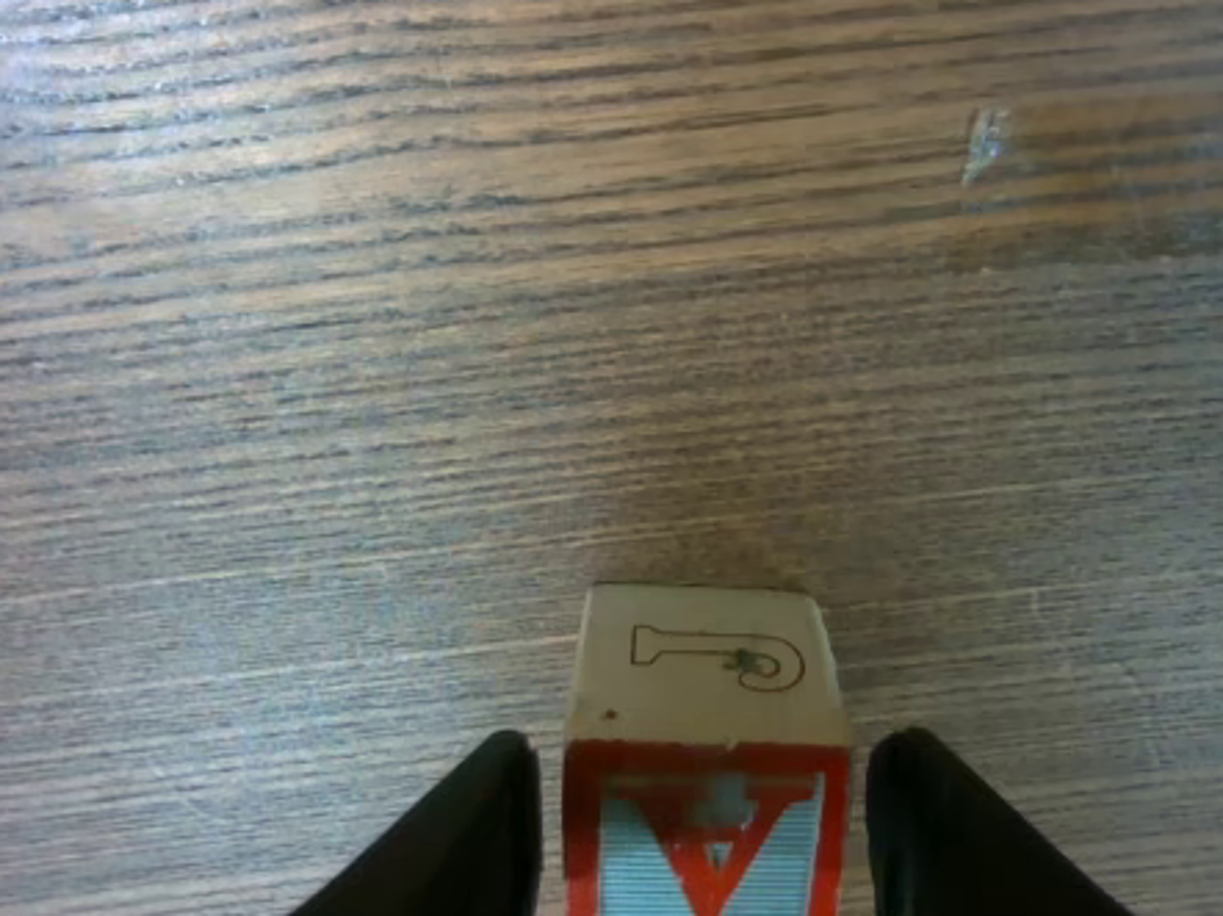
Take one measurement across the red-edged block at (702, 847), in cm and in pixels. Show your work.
Actual span: about 2.8 cm
Edges: (565, 845), (841, 850)
Span in pixels = sqrt((841 - 565)^2 + (850 - 845)^2) = 276 px
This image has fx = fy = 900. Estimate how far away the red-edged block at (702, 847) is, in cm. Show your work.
Depth = focal length * actual span / span in pixels = 900 * 2.8 / 276 = 9.1 cm
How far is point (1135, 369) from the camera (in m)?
0.11
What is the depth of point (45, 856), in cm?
12.8
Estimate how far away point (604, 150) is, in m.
0.10
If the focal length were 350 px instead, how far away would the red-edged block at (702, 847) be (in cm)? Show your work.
Depth = focal length * actual span / span in pixels = 350 * 2.8 / 276 = 3.6 cm
